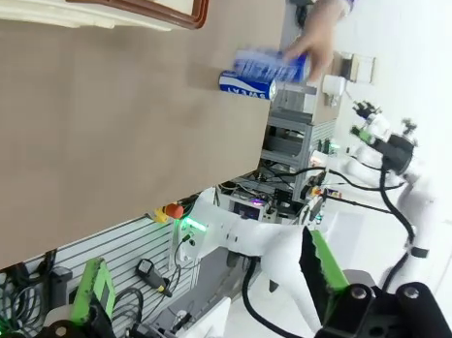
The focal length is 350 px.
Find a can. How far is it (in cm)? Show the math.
Pixel: (232, 82)
Edges: (219, 79), (276, 91)
Size in pixels = sqrt((276 - 219)^2 + (91 - 79)^2) = 58 px
Actual size: about 13.5 cm
Distance = focal length * actual size / size in pixels = 350 * 13.5 / 58 = 81.5 cm
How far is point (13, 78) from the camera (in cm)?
39.0
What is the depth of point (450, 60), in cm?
329.1
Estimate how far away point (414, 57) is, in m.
3.56
